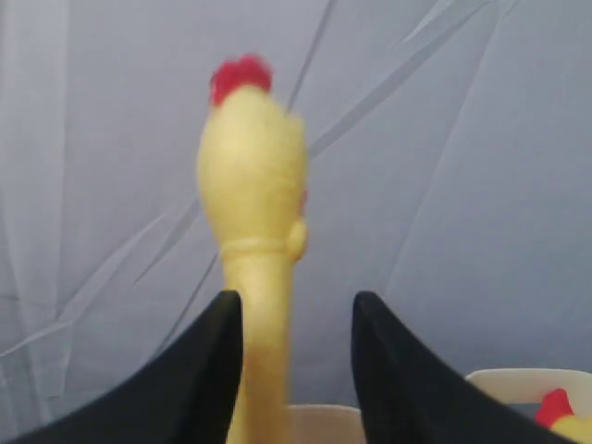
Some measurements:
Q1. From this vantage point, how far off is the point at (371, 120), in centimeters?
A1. 32.1 centimeters

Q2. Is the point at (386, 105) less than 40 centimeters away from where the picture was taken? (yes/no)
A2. Yes

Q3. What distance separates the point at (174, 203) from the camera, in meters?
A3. 0.301 meters

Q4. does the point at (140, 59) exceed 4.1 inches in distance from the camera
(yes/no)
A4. Yes

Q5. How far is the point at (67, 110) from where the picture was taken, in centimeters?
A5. 25.7 centimeters

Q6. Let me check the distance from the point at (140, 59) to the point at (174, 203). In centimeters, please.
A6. 9.3 centimeters

